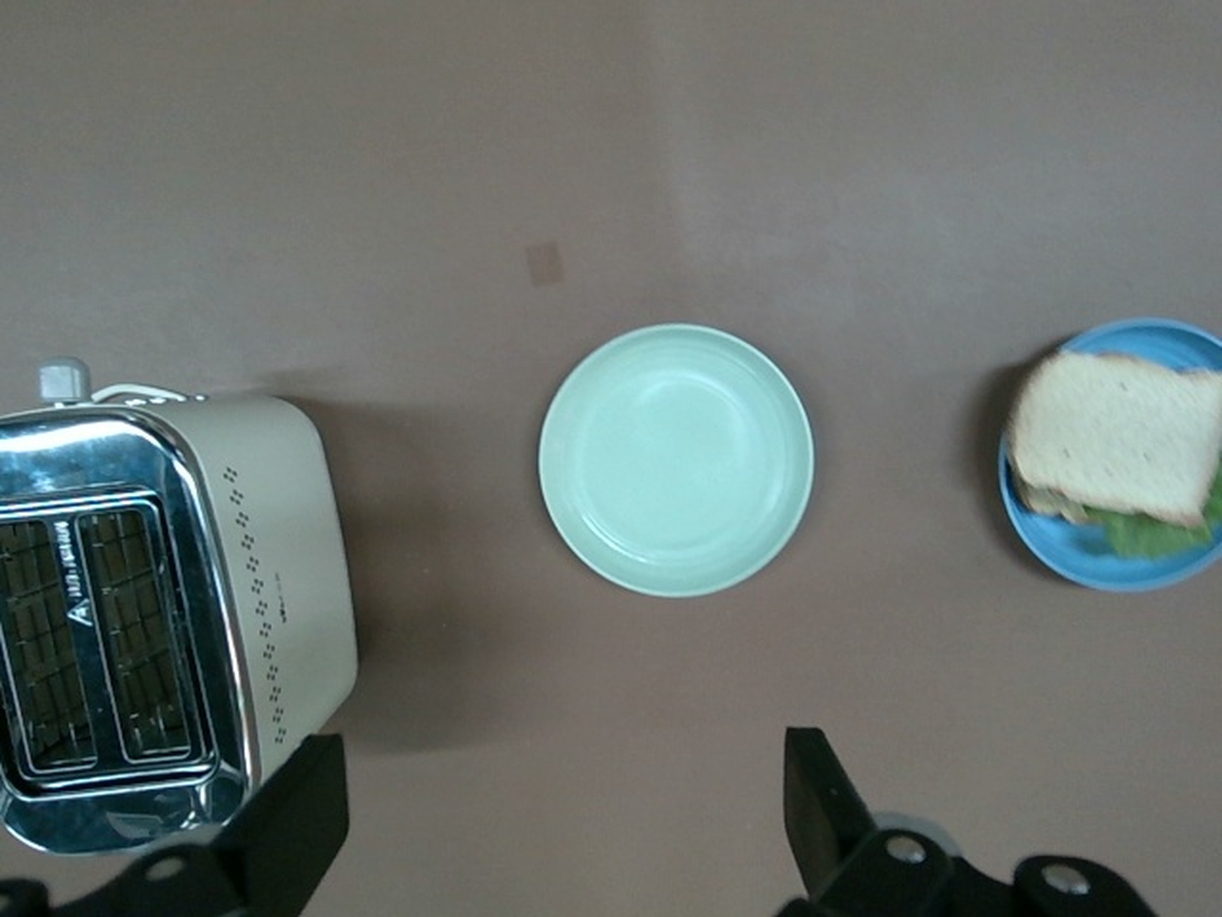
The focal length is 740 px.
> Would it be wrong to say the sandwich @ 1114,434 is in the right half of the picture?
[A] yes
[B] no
[B]
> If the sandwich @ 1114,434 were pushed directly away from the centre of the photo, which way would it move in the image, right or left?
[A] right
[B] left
[A]
